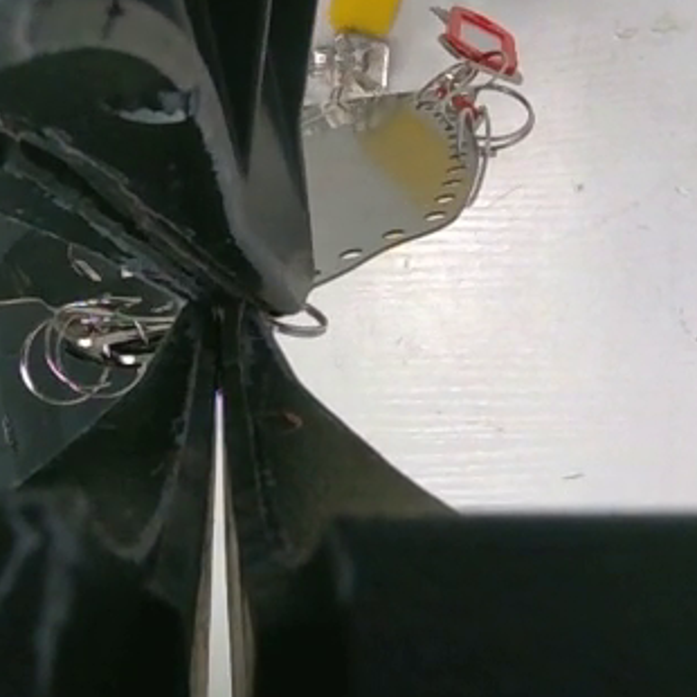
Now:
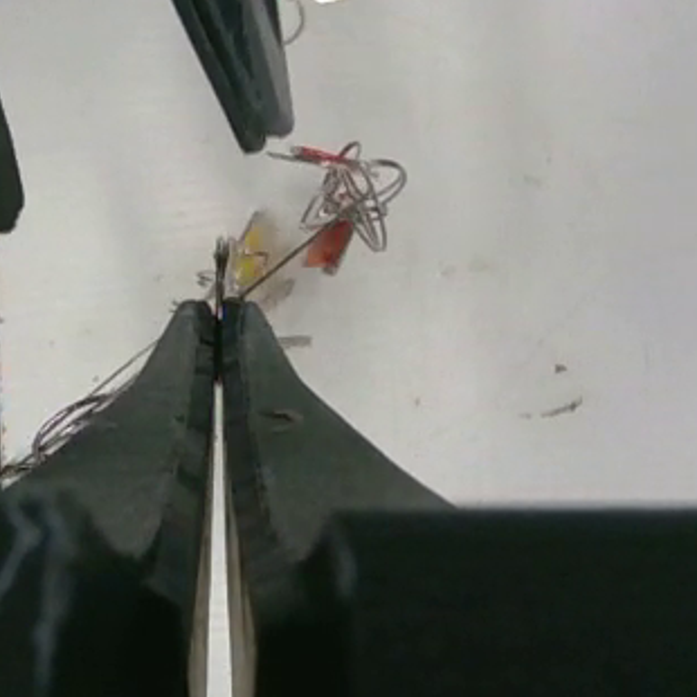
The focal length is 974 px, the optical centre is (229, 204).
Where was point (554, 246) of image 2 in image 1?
out of view
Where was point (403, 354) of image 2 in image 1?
[565, 134]
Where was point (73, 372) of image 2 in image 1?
hidden
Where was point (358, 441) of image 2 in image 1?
on the gripper
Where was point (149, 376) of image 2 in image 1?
on the gripper
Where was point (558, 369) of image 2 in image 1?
out of view
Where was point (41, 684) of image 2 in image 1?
on the gripper
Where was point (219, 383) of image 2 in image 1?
on the gripper
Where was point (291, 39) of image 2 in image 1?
out of view
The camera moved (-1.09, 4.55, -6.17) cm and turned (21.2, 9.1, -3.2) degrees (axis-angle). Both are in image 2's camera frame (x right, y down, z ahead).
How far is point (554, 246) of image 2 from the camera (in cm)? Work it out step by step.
Match in image 1: out of view, so can't triangulate
Depth ≈ 39.9 cm
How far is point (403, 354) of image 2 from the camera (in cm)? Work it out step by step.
Match in image 1: (565, 134)
Lens distortion: small
Without the rotation = (565, 134) rotated by (-21.2, -9.1, 3.2) degrees = (402, 514)
Shift in y = 514 − 354 = 160 px
Pixels from centre = 514 − 204 = 310 px
Depth = (focal length × move down − pixels from centre × move ahead) / shift = (974 × 4.55 − 310 × (-6.17)) / 160 = (4431.7 − (-1912.7)) / 160 = 6344.4 / 160 = 39.7 cm
